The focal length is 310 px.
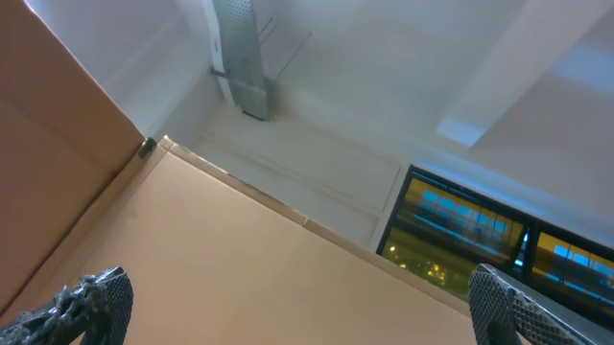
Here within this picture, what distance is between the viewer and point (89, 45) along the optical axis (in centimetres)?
189.4

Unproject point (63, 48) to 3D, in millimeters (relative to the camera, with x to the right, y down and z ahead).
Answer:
(-475, -243, 599)

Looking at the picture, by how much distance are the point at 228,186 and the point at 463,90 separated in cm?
176.2

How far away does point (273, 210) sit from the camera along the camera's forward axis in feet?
3.033

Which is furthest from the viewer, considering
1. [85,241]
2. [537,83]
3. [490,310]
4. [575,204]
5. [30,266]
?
[575,204]

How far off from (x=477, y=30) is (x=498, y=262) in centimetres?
181.5

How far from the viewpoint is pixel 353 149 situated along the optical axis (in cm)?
286.7

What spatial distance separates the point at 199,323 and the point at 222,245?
0.201 m

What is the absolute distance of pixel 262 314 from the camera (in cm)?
80.7

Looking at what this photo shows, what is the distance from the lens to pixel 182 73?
249.5 centimetres

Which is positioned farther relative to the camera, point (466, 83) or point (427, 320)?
point (466, 83)

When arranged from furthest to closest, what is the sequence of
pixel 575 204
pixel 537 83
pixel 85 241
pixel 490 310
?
pixel 575 204 > pixel 537 83 > pixel 85 241 > pixel 490 310

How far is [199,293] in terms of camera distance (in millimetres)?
816

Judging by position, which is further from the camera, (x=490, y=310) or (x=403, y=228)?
(x=403, y=228)

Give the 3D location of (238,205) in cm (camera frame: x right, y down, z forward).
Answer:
(-20.5, 9.6, 92.2)

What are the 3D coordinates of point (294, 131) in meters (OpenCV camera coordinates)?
(-0.129, -0.389, 2.930)

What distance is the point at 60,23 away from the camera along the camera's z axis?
170.4 cm

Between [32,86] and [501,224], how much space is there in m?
3.037

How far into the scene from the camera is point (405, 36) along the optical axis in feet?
6.395

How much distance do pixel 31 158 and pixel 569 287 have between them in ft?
10.740

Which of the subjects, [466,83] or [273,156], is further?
[273,156]

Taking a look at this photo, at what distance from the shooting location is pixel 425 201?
106.43 inches

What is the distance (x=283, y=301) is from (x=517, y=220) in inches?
102.02
